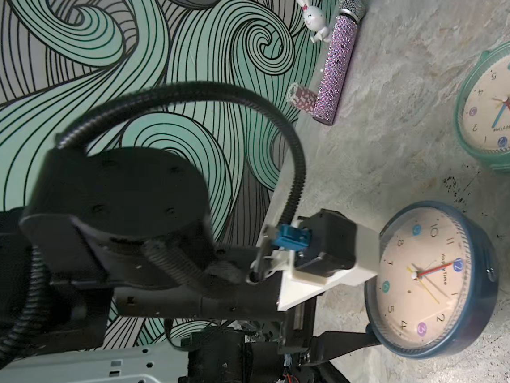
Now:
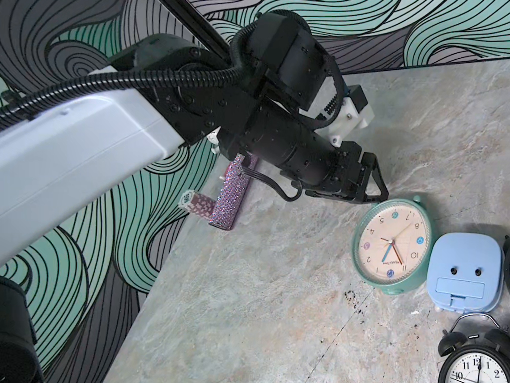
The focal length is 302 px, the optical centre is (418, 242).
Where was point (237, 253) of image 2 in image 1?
[339, 147]
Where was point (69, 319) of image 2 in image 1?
[221, 210]
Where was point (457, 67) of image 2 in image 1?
out of view
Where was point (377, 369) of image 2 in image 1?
hidden
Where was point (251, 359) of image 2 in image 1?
hidden
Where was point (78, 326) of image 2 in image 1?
[230, 216]
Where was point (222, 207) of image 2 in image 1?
[322, 99]
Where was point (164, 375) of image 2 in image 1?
hidden
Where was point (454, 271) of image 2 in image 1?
out of view
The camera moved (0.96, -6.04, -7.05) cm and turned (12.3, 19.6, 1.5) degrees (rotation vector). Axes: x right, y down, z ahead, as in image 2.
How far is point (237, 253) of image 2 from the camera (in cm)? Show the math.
Match in image 1: (339, 147)
Lens distortion: small, but non-square pixels can throw off triangulation
Depth ≈ 55.1 cm
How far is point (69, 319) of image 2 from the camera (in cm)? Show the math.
Match in image 1: (221, 210)
Lens distortion: small, but non-square pixels can throw off triangulation
Depth ≈ 55.6 cm
